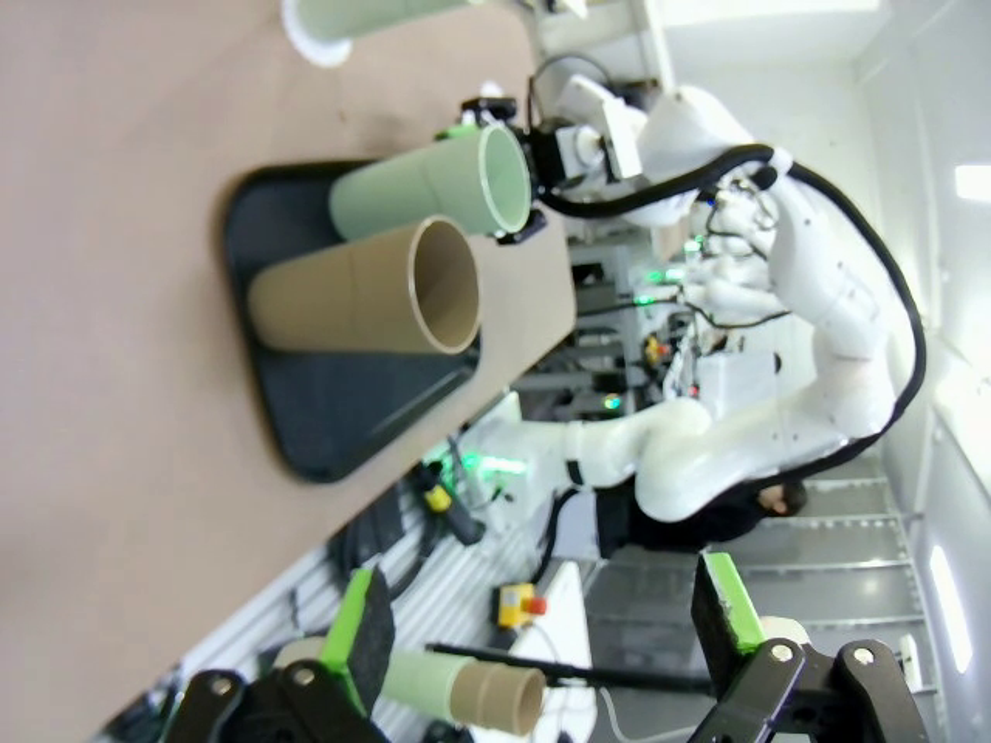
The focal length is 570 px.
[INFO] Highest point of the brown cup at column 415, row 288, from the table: 16.0 cm.
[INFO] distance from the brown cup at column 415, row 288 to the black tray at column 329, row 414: 14.9 cm.
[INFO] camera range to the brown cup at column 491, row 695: 57.3 cm.
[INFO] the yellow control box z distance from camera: 101.8 cm.
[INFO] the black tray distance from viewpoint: 47.0 cm.
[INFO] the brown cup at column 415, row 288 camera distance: 39.3 cm.
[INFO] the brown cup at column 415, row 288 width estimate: 7.1 cm.
